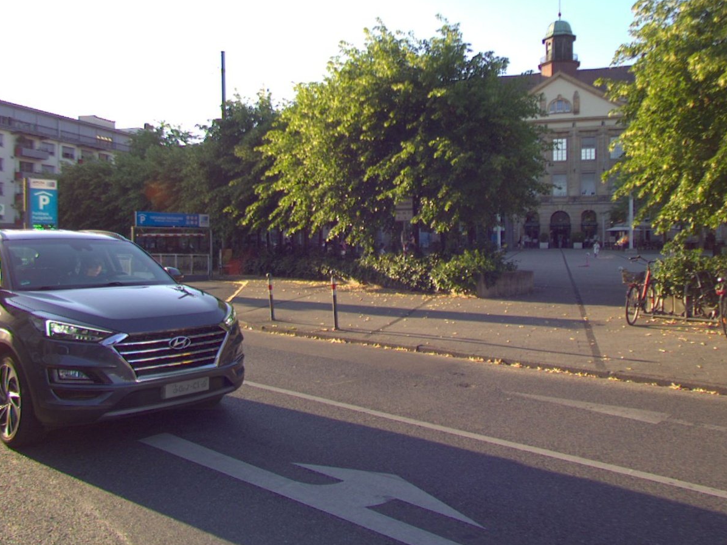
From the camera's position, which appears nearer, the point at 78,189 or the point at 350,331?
the point at 350,331

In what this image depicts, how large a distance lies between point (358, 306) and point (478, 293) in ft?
10.7

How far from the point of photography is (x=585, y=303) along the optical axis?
1398 centimetres

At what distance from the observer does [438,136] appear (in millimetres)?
16581

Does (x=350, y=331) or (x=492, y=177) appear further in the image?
(x=492, y=177)

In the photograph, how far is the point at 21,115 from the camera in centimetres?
7370

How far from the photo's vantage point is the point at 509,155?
1609 centimetres

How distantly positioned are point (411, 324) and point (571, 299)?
5199mm

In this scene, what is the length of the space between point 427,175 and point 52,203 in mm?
15538

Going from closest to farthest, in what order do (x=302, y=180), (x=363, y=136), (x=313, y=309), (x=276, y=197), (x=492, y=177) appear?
(x=313, y=309)
(x=492, y=177)
(x=363, y=136)
(x=302, y=180)
(x=276, y=197)

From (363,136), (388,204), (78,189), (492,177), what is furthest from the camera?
(78,189)

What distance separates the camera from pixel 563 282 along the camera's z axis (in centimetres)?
1995

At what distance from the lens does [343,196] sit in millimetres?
20307

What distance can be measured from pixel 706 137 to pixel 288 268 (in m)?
17.0

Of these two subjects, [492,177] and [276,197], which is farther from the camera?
[276,197]

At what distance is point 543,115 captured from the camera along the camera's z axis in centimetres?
1662

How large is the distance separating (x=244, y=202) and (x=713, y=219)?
60.8 ft

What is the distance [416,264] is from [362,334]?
7271 mm

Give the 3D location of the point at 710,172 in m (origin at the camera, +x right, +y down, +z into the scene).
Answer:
(5.71, -1.59, 9.80)

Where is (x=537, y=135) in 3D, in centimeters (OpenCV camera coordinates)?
(503, -383, 1726)

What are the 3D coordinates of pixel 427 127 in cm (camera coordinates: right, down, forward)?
(176, -389, 1651)

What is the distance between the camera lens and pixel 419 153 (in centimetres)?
1628

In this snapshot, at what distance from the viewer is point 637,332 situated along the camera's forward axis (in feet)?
32.7
